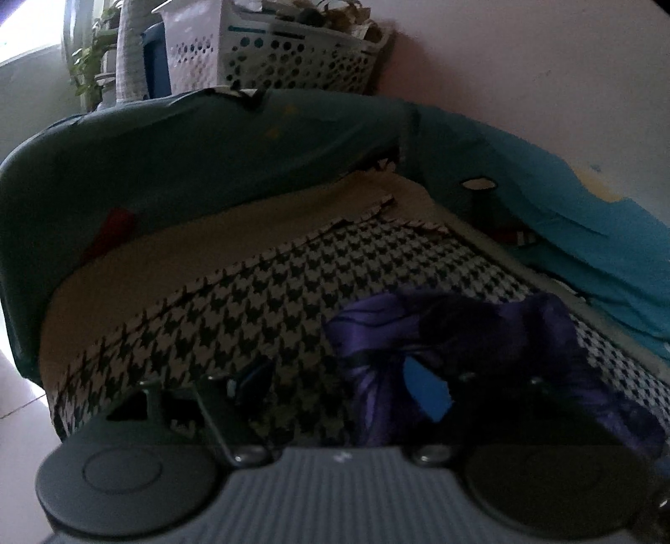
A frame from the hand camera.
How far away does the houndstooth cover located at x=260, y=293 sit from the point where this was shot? Roughly 26.6 cm.
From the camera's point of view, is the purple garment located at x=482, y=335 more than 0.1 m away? Yes
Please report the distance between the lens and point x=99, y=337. It's roughly 19.2 cm from the lens.
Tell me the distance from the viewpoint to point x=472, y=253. Roughly 39.3 cm from the viewpoint.
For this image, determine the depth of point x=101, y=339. Estimated at 19.1 cm.
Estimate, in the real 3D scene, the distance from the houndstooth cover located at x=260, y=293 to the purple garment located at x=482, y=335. roughly 18.2 cm
